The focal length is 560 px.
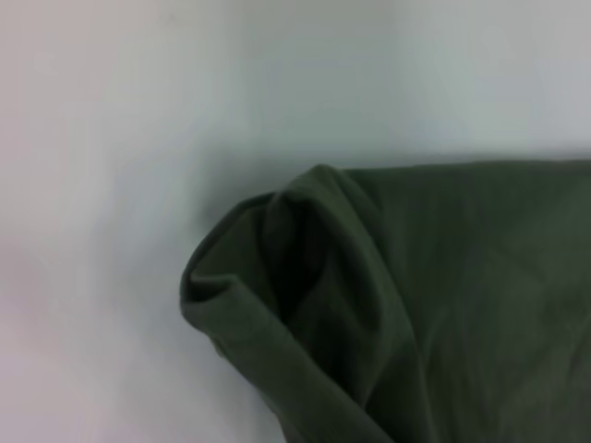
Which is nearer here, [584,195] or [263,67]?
[263,67]

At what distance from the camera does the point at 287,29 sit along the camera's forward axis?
0.728ft

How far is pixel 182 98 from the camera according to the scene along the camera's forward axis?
0.666 feet

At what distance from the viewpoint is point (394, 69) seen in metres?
0.253

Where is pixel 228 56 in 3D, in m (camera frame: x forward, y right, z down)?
(0.209, -0.023, -0.063)

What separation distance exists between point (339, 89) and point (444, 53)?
6.8 cm

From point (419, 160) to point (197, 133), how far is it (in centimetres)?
11.1

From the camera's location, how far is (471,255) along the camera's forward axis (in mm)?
248

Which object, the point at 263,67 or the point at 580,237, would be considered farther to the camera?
the point at 580,237

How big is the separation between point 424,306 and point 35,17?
0.180 metres

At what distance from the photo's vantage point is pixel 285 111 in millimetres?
221

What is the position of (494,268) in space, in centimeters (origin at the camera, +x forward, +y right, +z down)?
(25.1, 9.1, 1.9)

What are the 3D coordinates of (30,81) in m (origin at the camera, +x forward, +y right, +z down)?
(0.179, -0.082, -0.045)

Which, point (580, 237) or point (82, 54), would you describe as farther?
point (580, 237)

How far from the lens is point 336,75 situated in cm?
23.5

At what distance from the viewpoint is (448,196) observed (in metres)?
0.247

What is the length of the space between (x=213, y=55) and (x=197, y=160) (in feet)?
0.128

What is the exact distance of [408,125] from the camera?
0.259 metres

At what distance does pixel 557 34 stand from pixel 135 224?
262 mm

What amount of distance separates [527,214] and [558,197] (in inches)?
0.81

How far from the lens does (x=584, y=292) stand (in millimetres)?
264
